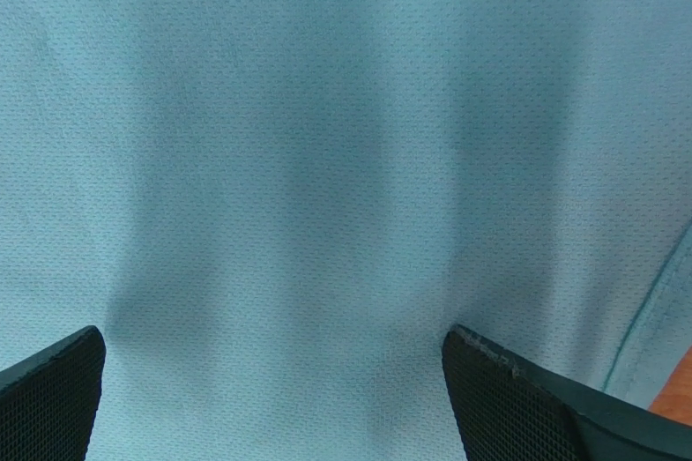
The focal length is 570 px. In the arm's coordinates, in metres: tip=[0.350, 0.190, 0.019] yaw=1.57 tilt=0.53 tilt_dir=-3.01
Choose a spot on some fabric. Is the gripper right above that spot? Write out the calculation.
Fabric: at (264, 159)
Spot straight below the gripper: (279, 321)
Offset right in the picture ≈ -0.003 m
Offset up in the picture ≈ 0.044 m
Picture right, in the arm's axes = (cos(yaw), sin(yaw)) = (cos(1.57), sin(1.57)) = (0.001, 1.000)
Picture up, in the arm's axes = (-sin(yaw), cos(yaw)) = (-1.000, 0.001)
Move = offset right * picture right + offset up * picture up = -0.003 * (0.001, 1.000) + 0.044 * (-1.000, 0.001) = (-0.044, -0.003) m
Target = tip + move = (0.350, 0.190) + (-0.044, -0.003) = (0.306, 0.187) m
Length of the move = sqrt((-0.044)^2 + (-0.003)^2) = 0.044 m
Lined up (within 0.02 m)? 0.044 >= 0.02, so no
